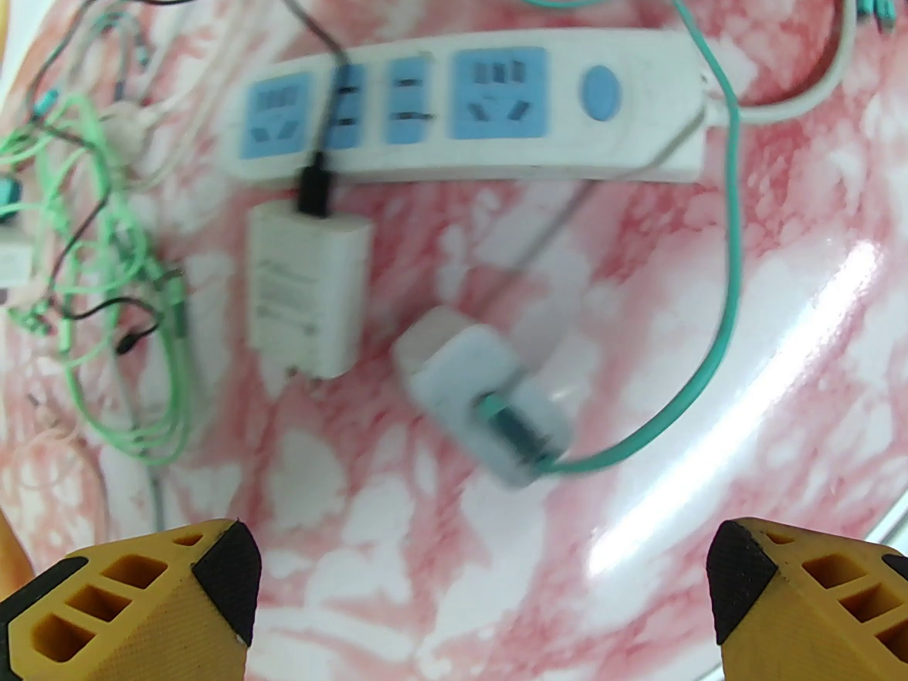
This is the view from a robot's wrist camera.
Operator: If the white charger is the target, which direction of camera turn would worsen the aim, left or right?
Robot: right
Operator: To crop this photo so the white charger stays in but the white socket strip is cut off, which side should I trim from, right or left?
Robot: right
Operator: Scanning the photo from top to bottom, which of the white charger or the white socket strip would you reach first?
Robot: the white socket strip
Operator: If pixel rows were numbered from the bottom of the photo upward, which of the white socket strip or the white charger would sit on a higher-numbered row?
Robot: the white socket strip
